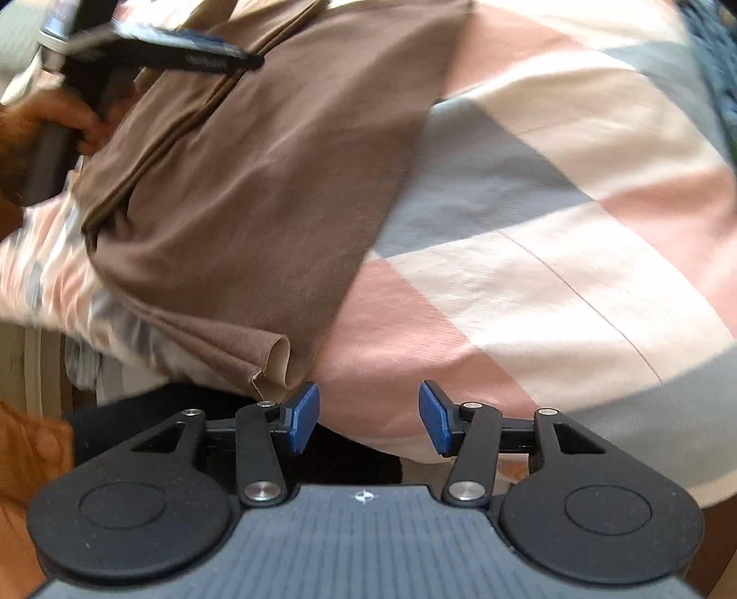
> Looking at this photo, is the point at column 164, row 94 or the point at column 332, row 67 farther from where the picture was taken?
The point at column 164, row 94 sits farther back.
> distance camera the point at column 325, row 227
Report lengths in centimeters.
21.5 centimetres or so.
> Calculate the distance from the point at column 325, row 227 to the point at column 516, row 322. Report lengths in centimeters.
roughly 13.0 centimetres
